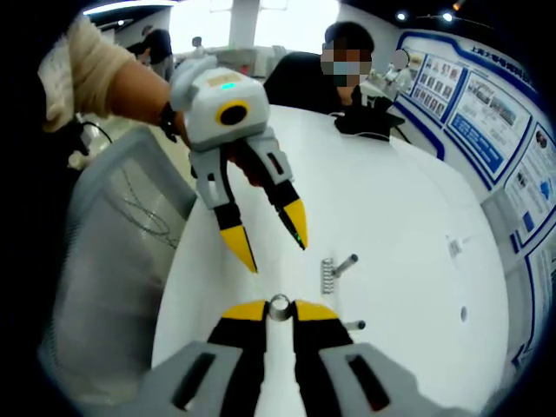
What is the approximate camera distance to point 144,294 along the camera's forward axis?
0.734 ft

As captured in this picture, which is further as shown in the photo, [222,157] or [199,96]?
[222,157]

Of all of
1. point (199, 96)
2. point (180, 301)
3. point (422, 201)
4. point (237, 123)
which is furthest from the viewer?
point (422, 201)

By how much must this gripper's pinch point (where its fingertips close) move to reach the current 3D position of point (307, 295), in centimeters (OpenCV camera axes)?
(3.1, 4.7, 10.1)

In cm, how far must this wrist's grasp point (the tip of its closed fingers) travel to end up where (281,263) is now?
12.6

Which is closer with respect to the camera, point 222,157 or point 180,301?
point 222,157

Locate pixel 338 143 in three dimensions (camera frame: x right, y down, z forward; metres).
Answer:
(0.162, -0.201, 0.474)

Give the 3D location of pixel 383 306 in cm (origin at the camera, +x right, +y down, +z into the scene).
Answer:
(15.8, 14.2, 22.5)

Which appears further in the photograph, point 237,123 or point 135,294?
point 135,294

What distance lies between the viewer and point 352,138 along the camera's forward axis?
514 mm

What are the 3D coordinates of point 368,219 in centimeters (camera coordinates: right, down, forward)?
(16.8, 0.9, 32.3)

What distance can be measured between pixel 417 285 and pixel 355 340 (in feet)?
0.537

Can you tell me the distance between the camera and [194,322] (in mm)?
183

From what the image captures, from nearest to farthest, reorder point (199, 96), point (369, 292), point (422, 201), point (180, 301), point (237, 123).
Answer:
point (199, 96)
point (237, 123)
point (180, 301)
point (369, 292)
point (422, 201)

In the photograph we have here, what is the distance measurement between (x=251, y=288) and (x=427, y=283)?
1.077ft

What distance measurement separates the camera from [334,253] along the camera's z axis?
0.889ft

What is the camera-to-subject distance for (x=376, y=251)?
0.282m

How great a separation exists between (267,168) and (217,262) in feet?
0.490

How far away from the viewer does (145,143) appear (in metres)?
0.189

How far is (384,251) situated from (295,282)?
173 millimetres

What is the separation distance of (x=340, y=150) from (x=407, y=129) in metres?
3.247

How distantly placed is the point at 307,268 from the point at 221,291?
0.405 feet

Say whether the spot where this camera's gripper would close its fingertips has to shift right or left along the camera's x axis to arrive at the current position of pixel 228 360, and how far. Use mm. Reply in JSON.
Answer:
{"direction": "left", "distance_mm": 22}

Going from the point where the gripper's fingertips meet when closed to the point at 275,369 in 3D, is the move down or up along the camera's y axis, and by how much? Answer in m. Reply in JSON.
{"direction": "down", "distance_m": 0.127}

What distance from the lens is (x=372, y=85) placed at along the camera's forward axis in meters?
1.644

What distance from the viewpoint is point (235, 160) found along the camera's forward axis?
8.43 inches

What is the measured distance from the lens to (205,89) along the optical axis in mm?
103
